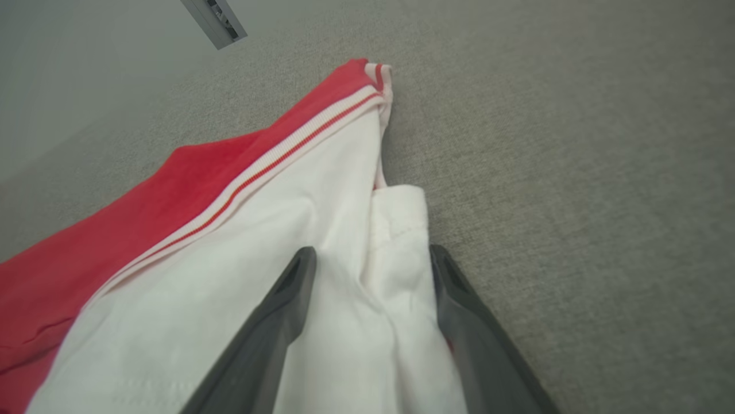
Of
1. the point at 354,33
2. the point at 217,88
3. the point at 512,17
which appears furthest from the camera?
the point at 217,88

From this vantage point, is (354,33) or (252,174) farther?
(354,33)

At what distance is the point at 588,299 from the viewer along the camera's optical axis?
79 millimetres

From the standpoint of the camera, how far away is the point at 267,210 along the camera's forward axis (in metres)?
0.116

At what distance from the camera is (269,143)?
5.08 inches

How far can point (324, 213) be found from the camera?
0.108 meters

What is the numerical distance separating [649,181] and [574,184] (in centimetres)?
2.2

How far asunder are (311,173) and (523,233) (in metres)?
0.081

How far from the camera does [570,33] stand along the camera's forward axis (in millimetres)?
129

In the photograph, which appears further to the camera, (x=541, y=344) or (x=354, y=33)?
(x=354, y=33)

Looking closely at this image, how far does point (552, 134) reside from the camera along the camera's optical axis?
4.14 inches

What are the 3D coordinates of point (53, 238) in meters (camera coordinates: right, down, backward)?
(-0.197, 0.006, -0.169)

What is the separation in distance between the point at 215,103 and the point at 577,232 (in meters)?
0.228

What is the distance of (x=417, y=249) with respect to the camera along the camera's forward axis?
9.4 cm

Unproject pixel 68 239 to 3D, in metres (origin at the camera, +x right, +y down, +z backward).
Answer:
(-0.179, 0.006, -0.162)

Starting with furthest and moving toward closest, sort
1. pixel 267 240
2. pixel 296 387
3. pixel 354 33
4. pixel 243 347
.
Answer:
pixel 354 33
pixel 267 240
pixel 296 387
pixel 243 347

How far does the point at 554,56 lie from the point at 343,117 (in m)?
0.100

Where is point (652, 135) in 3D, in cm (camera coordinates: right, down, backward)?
(9.8, -3.2, -9.4)

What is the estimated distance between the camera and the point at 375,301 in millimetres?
91

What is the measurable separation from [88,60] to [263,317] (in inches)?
32.10

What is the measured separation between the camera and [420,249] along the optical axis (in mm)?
94
